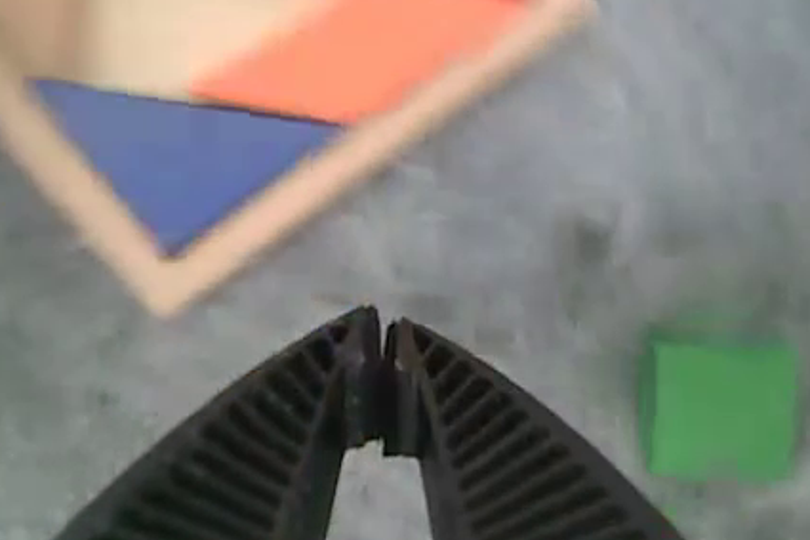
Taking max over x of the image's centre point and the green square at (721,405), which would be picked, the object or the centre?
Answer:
The object.
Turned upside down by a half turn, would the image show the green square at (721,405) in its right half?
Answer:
No.
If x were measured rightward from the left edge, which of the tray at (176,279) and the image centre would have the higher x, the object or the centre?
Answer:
The centre.
